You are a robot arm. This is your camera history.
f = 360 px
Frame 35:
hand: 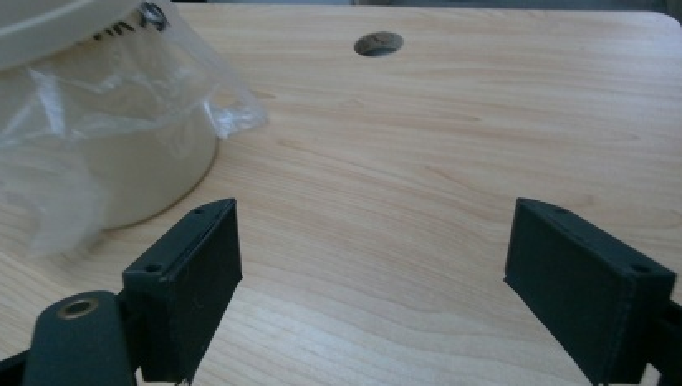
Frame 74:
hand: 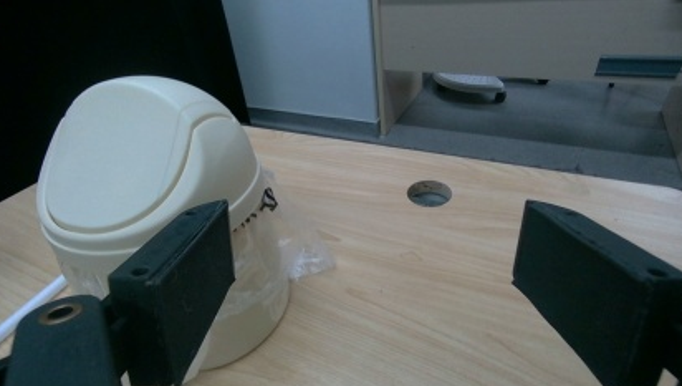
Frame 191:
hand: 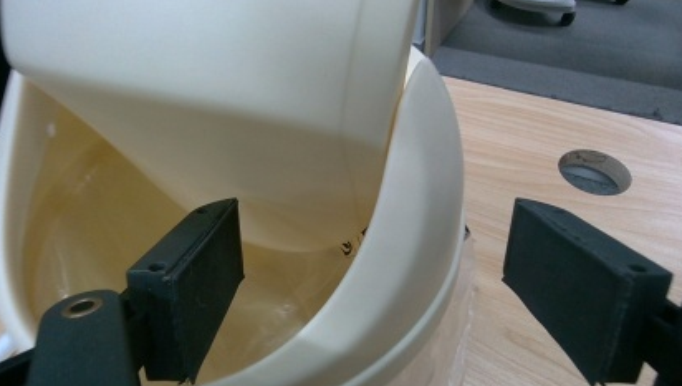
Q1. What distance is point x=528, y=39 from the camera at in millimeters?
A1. around 1507mm

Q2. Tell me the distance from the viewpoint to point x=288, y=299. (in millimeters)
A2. around 226mm

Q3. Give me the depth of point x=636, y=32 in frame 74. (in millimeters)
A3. around 1066mm

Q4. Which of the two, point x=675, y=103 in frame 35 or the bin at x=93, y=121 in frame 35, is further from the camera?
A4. point x=675, y=103 in frame 35

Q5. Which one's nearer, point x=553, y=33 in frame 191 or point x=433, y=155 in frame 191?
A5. point x=433, y=155 in frame 191

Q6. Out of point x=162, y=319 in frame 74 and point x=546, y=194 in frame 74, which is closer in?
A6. point x=162, y=319 in frame 74

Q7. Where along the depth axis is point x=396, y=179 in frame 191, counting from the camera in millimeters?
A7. around 65mm

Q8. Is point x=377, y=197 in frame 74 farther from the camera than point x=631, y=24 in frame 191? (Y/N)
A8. N

